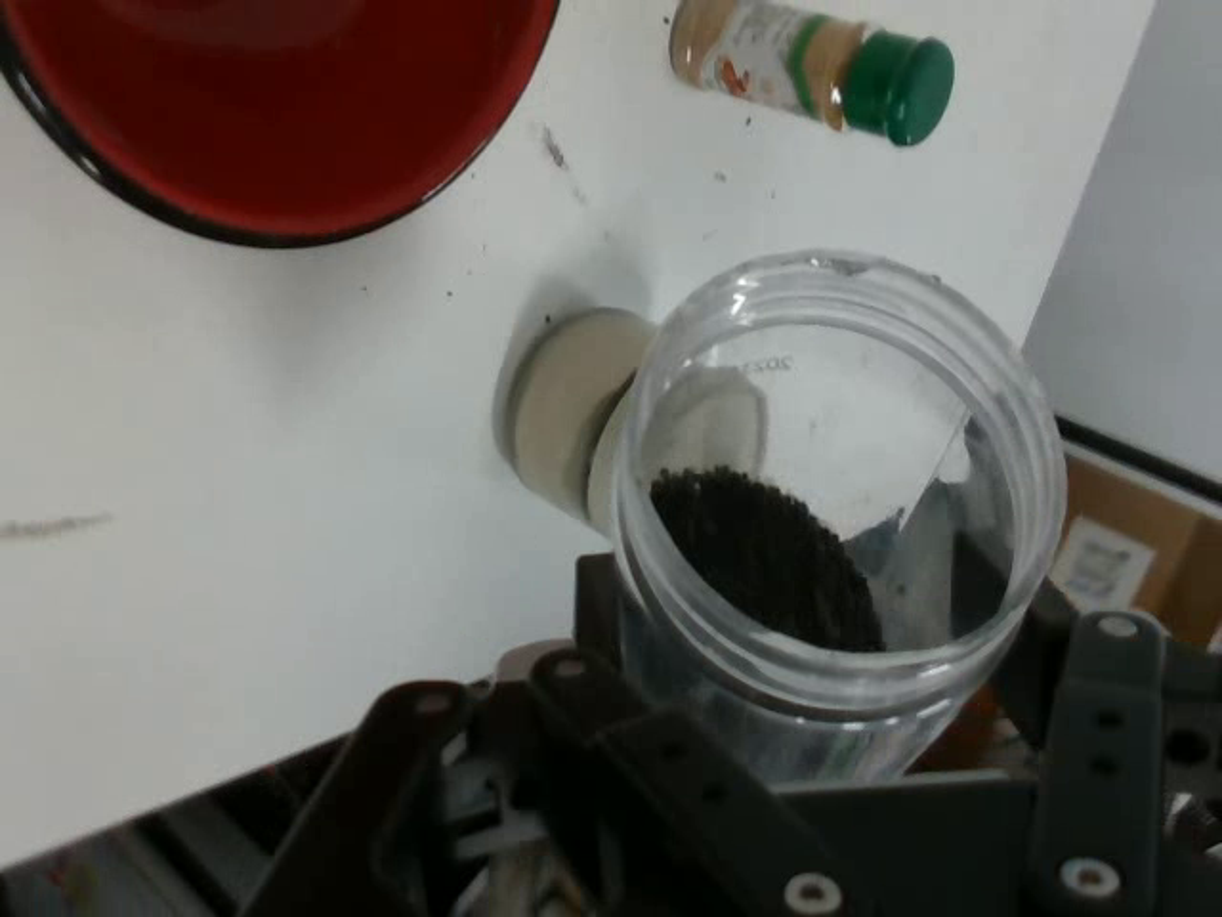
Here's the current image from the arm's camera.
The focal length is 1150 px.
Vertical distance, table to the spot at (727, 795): 0.25 m.
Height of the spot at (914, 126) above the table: 0.10 m.
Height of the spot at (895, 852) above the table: 0.26 m.
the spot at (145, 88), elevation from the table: 0.03 m.
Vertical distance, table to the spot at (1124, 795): 0.28 m.
